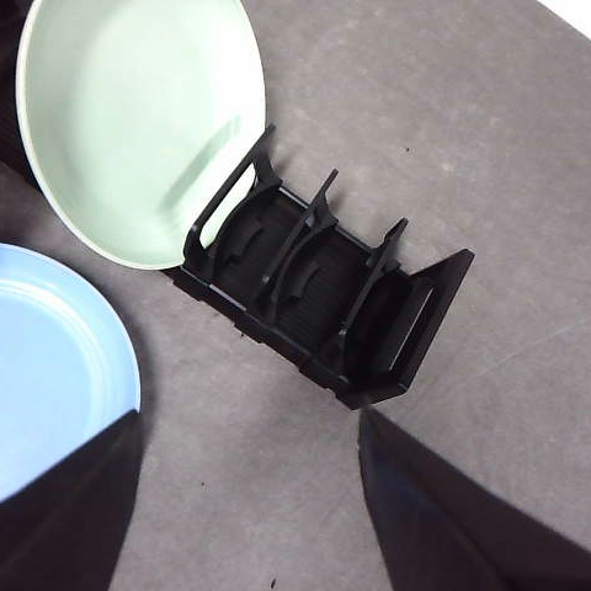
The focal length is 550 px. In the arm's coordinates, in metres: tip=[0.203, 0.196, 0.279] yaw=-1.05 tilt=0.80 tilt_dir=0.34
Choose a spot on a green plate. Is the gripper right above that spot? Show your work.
Green plate: pixel (139, 92)
Spot straight below the gripper: (171, 498)
Gap right in the picture ≈ -0.043 m
Gap up in the picture ≈ 0.244 m
Picture right, in the arm's axes = (cos(yaw), sin(yaw)) = (cos(-1.05), sin(-1.05)) = (0.498, -0.867)
Picture up, in the arm's axes = (-sin(yaw), cos(yaw)) = (0.867, 0.498)
Move = gap right * picture right + gap up * picture up = -0.043 * (0.498, -0.867) + 0.244 * (0.867, 0.498) = (0.190, 0.159) m
Target = tip + move = (0.203, 0.196) + (0.190, 0.159) = (0.393, 0.355) m
Length of the move = sqrt(0.190^2 + 0.159^2) = 0.248 m
Lined up (within 0.02 m)? 0.248 >= 0.02, so no
